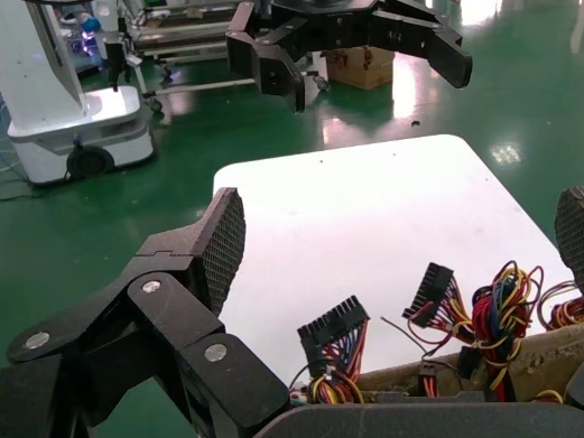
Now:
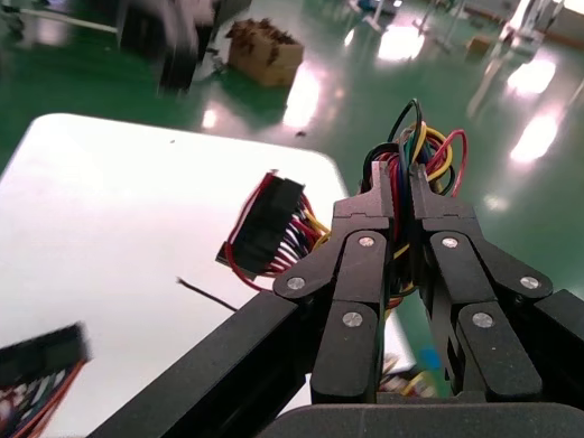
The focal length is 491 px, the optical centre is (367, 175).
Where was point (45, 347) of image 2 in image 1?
[340, 316]
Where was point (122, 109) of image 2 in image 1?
[257, 149]
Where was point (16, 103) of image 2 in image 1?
[175, 170]
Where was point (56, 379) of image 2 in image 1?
[354, 334]
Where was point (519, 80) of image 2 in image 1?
out of view
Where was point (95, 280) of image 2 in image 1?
[308, 287]
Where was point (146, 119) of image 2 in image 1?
[278, 151]
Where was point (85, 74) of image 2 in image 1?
[218, 129]
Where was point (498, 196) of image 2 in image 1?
out of view
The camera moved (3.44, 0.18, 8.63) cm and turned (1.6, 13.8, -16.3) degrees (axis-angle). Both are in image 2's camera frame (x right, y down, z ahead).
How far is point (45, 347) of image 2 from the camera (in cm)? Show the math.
In image 1: (340, 316)
Lens distortion: small
With the camera's turn undone = (340, 316) rotated by (-1.6, -13.8, 16.3) degrees = (174, 307)
Parallax in x = 174 - 45 = 129 px
Pixels from centre = 174 - 367 = -193 px
Depth = (focal length * move right - pixels from centre * move ahead) / parallax = (491 * 3.44 - (-193) * 8.63) / 129 = (1689.04 - (-1665.59)) / 129 = 3354.63 / 129 = 26.0 cm
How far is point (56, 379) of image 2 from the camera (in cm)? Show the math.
In image 1: (354, 334)
Lens distortion: small
With the camera's turn undone = (354, 334) rotated by (-1.6, -13.8, 16.3) degrees = (184, 329)
Parallax in x = 184 - 56 = 128 px
Pixels from centre = 184 - 367 = -183 px
Depth = (focal length * move right - pixels from centre * move ahead) / parallax = (491 * 3.44 - (-183) * 8.63) / 128 = (1689.04 - (-1579.29)) / 128 = 3268.33 / 128 = 25.5 cm
